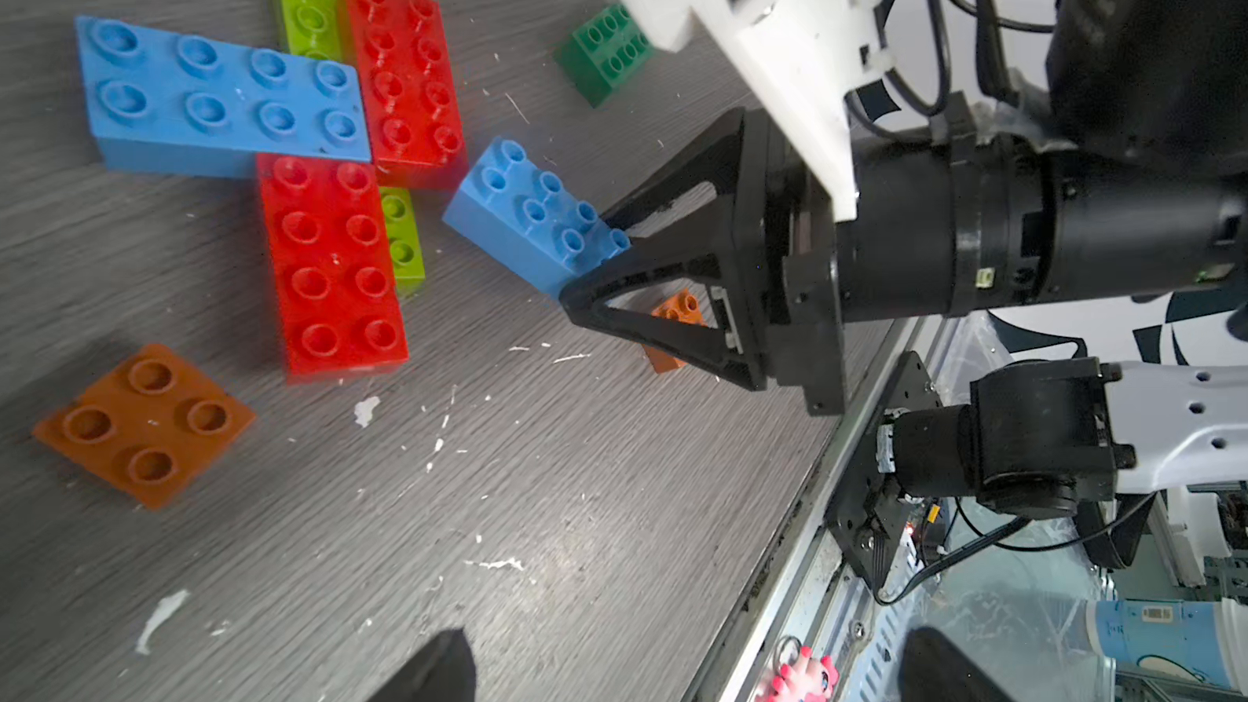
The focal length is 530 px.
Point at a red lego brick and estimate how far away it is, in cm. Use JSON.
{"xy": [320, 196], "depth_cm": 16.7}
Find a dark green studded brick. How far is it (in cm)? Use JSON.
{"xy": [603, 53], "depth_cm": 28.3}
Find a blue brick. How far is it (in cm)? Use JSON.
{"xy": [195, 101], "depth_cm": 14.8}
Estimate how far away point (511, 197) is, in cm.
18.1
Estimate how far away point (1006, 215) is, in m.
0.14
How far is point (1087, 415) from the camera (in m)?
0.30
